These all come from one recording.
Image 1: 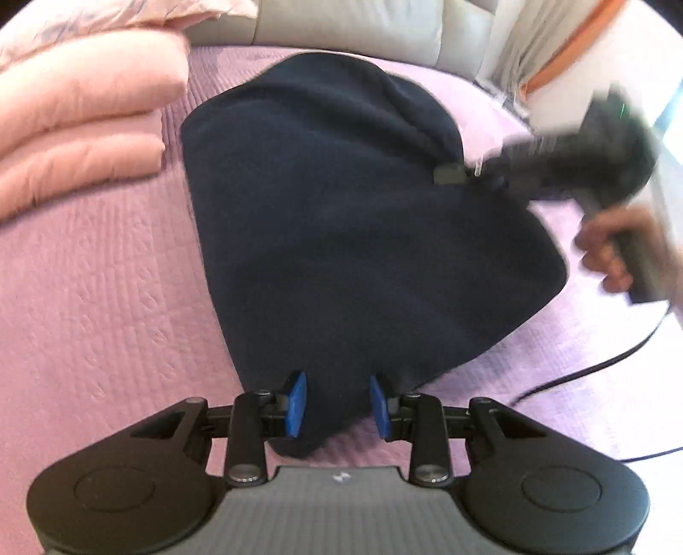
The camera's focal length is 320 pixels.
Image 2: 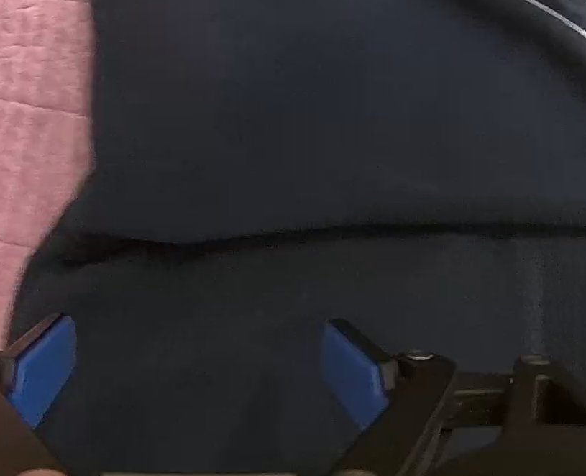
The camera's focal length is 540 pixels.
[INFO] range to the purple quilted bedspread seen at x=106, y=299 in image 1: 21.7 cm
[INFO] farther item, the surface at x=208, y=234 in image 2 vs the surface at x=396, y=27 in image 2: the surface at x=396, y=27 in image 2
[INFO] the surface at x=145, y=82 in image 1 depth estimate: 24.4 cm
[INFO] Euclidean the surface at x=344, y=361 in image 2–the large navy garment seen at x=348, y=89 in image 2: 16.5 cm
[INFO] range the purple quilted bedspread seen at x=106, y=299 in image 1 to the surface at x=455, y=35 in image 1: 120.7 cm
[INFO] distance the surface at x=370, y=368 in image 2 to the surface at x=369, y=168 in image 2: 15.0 cm
